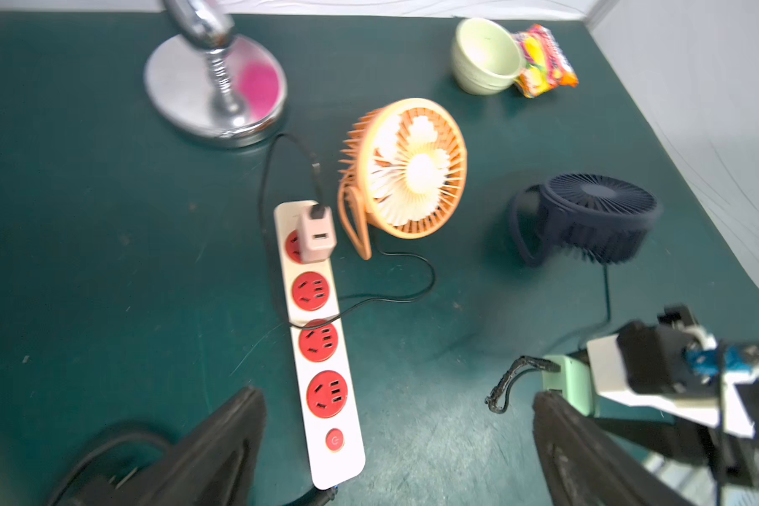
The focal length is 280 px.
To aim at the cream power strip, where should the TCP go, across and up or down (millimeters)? 55 mm left, 160 mm down
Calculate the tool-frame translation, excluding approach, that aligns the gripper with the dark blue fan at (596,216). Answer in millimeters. 220 mm right, 29 mm down
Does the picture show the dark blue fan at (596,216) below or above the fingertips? above
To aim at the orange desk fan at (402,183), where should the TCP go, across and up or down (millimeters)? 3 mm right, 14 mm up
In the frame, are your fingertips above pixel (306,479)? yes
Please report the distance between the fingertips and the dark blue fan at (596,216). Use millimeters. 323 mm
